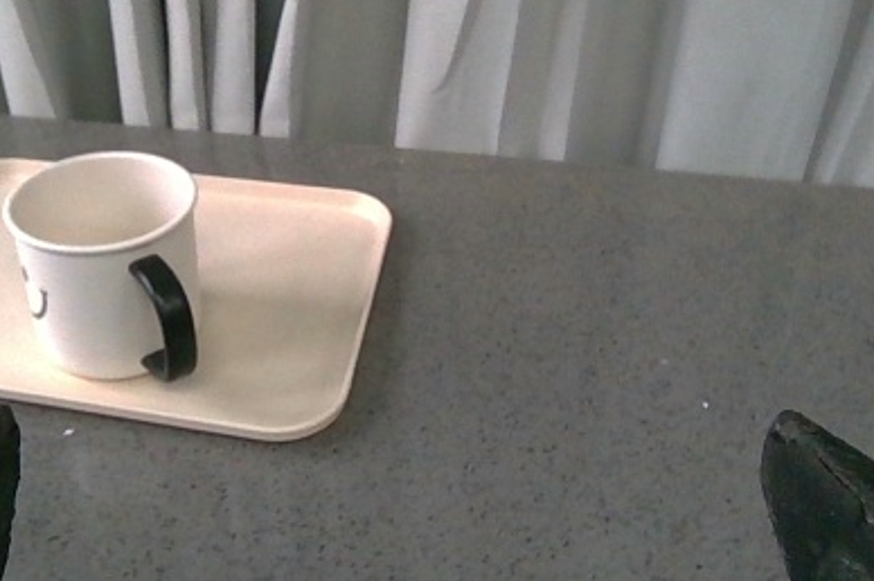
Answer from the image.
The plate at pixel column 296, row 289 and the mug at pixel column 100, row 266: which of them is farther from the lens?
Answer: plate
